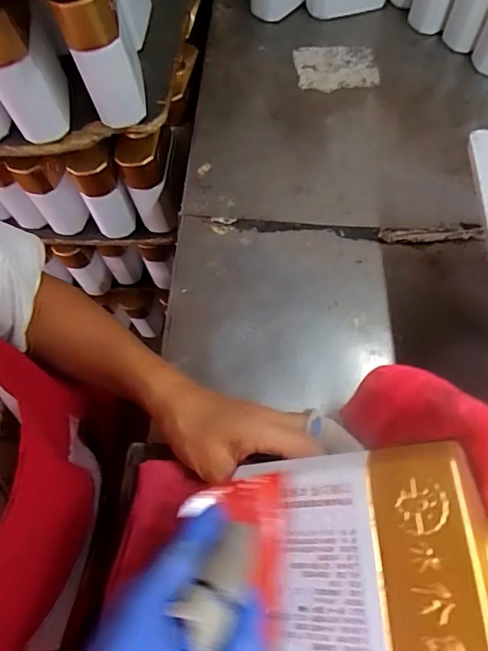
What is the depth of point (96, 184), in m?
0.59
